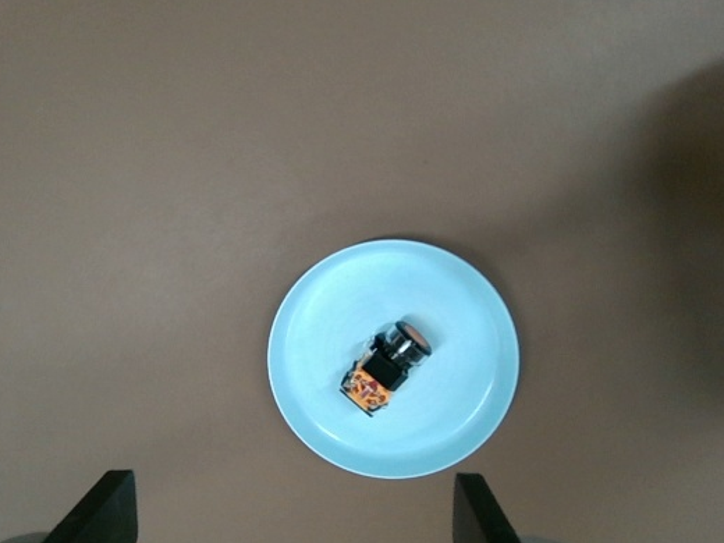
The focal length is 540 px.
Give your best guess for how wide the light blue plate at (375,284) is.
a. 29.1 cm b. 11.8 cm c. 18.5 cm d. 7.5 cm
c
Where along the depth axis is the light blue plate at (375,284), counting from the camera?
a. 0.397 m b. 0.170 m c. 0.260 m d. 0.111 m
a
